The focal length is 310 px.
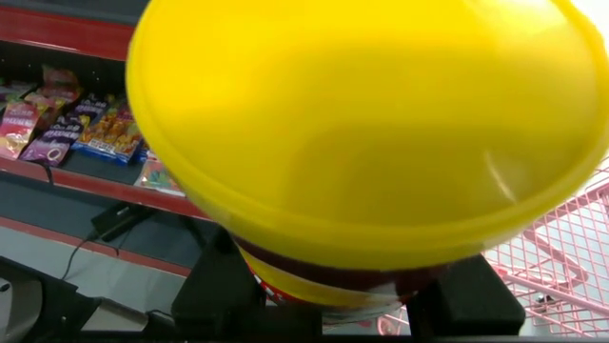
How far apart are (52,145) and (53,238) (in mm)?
514

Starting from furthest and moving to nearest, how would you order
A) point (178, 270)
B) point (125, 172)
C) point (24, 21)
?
point (178, 270) > point (125, 172) > point (24, 21)

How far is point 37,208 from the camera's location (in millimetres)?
1140

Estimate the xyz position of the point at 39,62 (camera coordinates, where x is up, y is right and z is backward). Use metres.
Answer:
(0.322, -0.773, -0.936)

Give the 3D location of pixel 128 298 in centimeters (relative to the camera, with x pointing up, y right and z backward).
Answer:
(-43.6, -59.1, -108.2)

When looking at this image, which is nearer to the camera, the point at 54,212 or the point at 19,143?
the point at 19,143

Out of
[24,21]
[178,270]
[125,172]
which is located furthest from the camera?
[178,270]

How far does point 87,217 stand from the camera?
3.647ft

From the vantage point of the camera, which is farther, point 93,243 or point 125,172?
point 93,243

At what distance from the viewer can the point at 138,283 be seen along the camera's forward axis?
1.101 metres

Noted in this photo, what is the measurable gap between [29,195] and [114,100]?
2.119 feet

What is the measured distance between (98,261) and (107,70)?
0.686 metres

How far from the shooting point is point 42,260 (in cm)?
111.7

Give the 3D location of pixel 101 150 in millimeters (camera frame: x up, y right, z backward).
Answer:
(52, -485, -766)

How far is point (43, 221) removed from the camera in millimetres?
1114

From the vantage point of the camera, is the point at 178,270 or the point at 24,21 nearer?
the point at 24,21

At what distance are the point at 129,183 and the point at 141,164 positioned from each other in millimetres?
53

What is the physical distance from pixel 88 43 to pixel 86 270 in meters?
1.033

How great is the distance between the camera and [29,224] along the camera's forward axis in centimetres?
111.2

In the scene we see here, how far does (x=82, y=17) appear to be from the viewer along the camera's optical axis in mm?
377

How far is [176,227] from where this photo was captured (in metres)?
1.113

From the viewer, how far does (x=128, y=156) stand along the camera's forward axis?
2.486ft

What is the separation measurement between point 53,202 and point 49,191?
52mm
